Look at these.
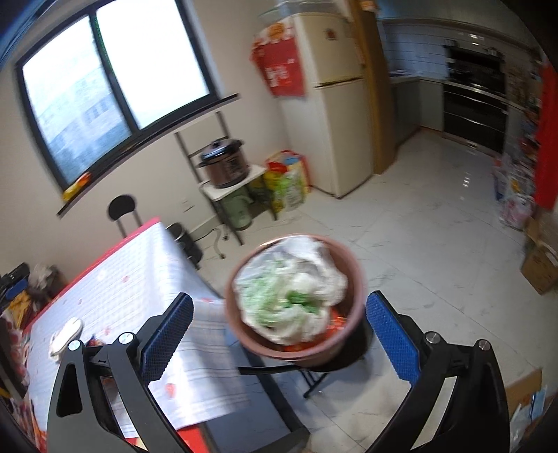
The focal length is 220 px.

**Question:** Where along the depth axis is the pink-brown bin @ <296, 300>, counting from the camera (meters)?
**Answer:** Roughly 0.345 m.

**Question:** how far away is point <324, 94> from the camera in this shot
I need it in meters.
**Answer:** Roughly 1.072 m.

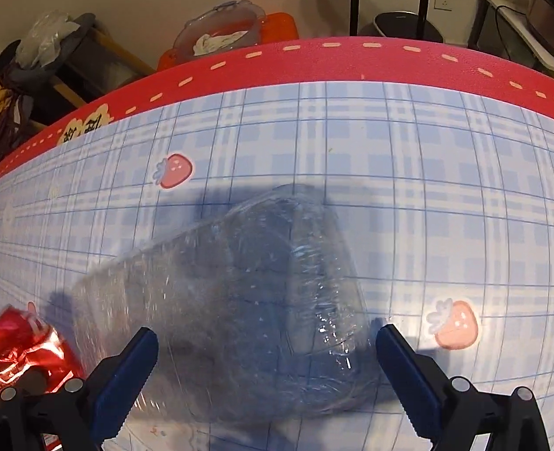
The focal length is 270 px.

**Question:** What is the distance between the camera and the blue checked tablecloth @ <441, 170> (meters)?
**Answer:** Roughly 0.122 m.

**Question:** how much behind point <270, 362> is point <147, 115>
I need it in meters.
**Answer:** Roughly 0.062 m.

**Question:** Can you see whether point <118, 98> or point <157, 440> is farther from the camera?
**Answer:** Point <118, 98>.

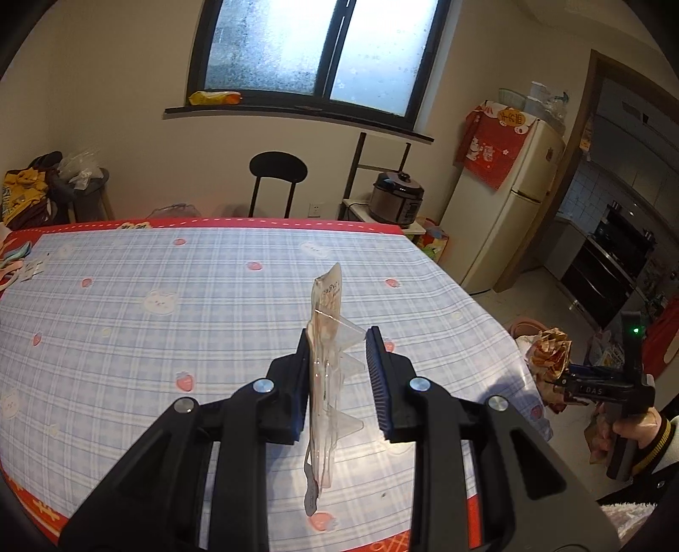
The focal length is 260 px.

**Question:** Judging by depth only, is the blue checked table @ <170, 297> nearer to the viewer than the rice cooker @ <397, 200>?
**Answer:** Yes.

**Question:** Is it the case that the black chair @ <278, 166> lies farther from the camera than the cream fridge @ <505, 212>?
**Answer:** No.

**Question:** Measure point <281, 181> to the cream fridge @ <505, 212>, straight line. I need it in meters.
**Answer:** Roughly 1.359 m.

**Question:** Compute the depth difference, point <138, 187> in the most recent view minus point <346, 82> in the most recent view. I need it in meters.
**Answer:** Roughly -0.238 m.

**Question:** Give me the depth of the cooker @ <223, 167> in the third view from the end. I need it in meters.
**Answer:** Roughly 1.194 m.

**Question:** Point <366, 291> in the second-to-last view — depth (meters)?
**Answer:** Roughly 0.120 m.

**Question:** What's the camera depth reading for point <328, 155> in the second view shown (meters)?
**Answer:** Roughly 0.140 m.

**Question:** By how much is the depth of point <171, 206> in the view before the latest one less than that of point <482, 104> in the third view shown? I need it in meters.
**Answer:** 1.173 m.

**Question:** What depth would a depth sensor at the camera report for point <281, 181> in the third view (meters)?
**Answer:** Roughly 1.369 m.

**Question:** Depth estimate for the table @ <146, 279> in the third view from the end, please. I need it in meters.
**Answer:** Roughly 0.429 m.

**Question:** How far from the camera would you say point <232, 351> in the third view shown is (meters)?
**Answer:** Roughly 0.339 m.

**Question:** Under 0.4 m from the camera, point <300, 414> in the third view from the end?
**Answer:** No.

